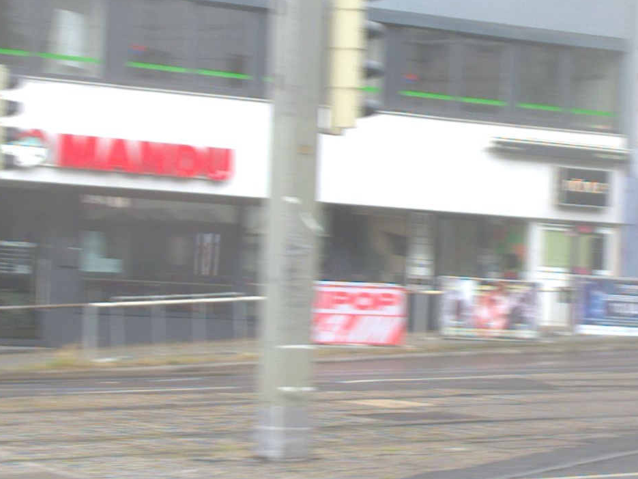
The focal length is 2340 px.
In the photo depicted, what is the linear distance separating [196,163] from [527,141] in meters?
6.27

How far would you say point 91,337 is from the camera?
36.9m

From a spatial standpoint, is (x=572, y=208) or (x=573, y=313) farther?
(x=572, y=208)

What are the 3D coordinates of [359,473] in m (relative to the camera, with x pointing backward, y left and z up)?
(-15.16, -0.26, -1.50)

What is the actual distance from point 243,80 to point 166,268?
5.53 m

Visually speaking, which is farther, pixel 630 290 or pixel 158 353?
pixel 630 290

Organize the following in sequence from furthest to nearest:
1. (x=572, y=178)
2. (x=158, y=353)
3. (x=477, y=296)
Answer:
(x=572, y=178) → (x=477, y=296) → (x=158, y=353)

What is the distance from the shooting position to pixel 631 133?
40669 mm

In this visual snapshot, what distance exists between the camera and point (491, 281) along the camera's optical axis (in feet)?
116

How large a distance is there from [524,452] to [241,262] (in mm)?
22000

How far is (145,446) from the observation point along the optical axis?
56.5 feet

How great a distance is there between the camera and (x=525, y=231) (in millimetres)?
40804

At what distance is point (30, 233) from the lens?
148 ft

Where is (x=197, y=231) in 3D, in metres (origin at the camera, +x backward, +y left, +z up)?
(-37.76, 1.96, 0.13)

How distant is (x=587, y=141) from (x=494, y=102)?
194 cm

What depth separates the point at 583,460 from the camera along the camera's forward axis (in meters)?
16.0

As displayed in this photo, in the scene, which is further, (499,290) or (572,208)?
(572,208)

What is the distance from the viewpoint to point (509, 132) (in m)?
39.3

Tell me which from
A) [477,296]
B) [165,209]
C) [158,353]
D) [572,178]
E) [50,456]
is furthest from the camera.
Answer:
[572,178]

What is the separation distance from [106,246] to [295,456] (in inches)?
858

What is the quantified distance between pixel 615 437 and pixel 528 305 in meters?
18.1

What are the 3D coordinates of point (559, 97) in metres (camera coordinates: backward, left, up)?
(-42.83, -4.41, 2.58)

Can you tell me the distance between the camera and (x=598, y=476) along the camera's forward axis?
14.9 m
